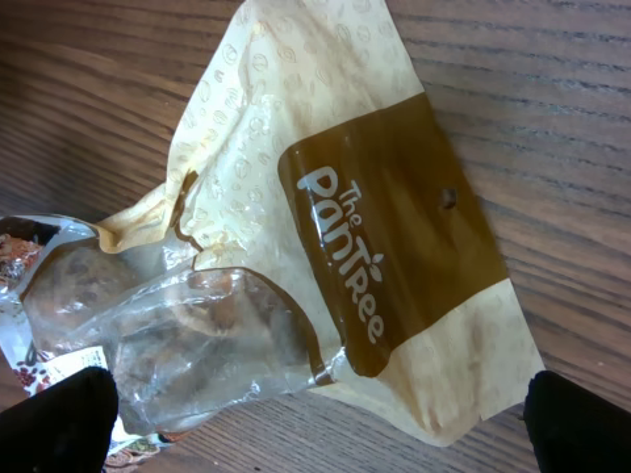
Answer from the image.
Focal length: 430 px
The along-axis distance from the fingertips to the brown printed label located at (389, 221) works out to 45 mm.
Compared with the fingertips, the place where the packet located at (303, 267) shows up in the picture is higher.
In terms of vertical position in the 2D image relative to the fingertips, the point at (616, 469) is further down.
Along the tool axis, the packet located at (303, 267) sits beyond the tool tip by 37 mm.
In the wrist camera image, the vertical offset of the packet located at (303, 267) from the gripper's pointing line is 11 mm up.
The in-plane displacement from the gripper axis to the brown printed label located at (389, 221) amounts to 19 mm to the right and 22 mm up.
